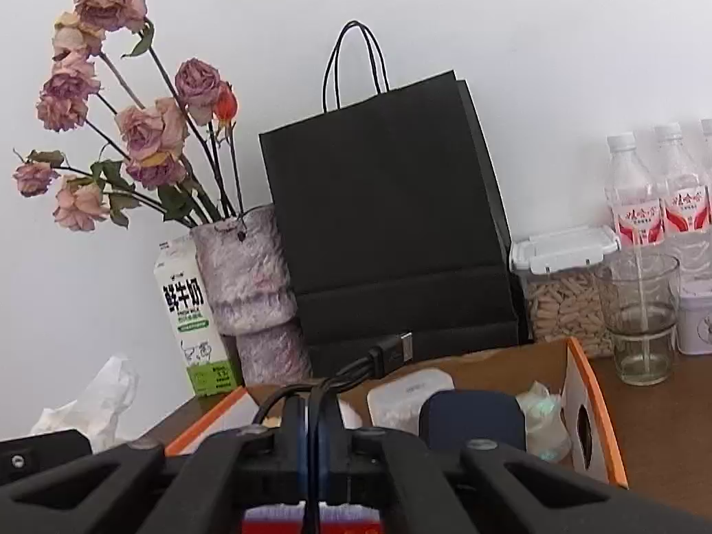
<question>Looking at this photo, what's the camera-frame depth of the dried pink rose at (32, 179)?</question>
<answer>Approximately 64.7 centimetres.</answer>
